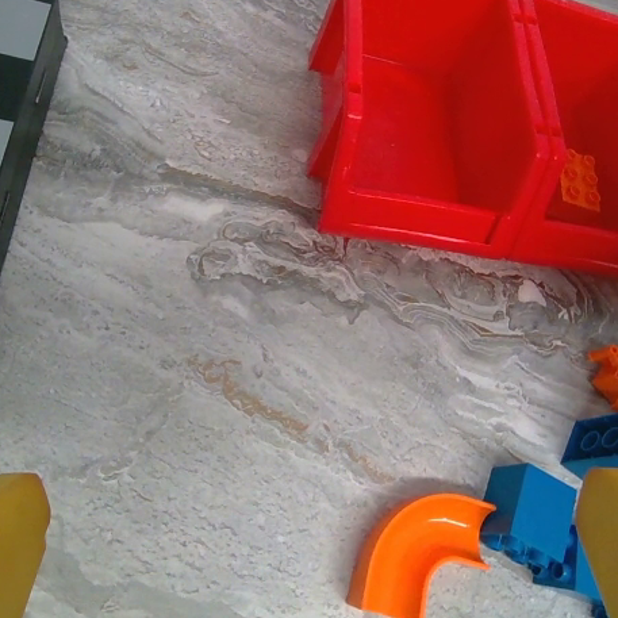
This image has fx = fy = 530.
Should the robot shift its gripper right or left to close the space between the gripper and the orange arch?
right
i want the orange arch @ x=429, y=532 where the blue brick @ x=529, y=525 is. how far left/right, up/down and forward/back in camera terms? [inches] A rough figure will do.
right: 2, then up: 0, then back: 0
